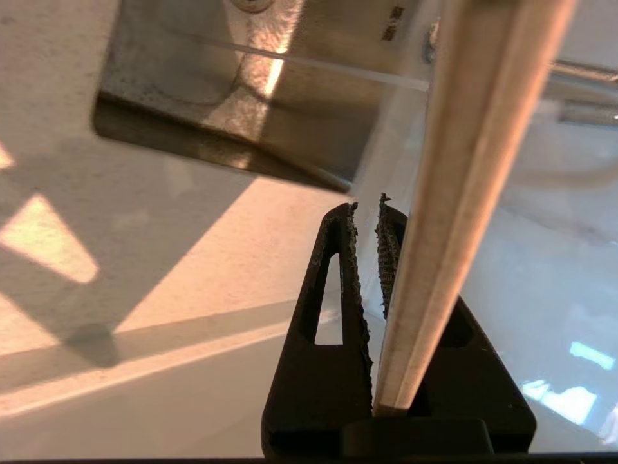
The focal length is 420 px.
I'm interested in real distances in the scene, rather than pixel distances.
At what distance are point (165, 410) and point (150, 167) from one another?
208mm

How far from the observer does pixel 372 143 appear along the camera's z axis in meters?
0.604

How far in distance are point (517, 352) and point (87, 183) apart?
590 mm

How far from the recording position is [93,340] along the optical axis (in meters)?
0.345

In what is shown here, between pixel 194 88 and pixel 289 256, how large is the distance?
0.901 feet

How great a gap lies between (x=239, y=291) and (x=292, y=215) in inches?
4.05

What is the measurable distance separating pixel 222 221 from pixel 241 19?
0.348 meters

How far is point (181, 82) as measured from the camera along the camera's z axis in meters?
0.561

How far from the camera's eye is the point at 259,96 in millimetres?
671

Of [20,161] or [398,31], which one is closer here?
[20,161]

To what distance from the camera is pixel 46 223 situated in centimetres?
27.9

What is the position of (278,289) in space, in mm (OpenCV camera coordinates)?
(-37, 71, 513)

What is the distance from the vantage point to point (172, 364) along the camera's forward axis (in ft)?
1.320

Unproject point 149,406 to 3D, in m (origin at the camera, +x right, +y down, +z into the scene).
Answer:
(-0.136, 0.149, 0.358)

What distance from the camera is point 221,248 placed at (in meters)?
0.410

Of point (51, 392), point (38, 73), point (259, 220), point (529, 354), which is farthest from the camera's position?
point (529, 354)

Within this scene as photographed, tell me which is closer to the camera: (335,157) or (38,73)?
(38,73)

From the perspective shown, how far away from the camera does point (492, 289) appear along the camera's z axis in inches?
24.13

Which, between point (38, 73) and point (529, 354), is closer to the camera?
point (38, 73)

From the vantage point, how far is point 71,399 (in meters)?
0.328

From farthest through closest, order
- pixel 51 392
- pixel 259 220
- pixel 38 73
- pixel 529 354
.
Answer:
pixel 529 354
pixel 259 220
pixel 51 392
pixel 38 73

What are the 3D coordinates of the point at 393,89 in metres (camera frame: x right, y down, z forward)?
(0.120, -0.203, 0.587)

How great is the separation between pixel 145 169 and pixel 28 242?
89mm
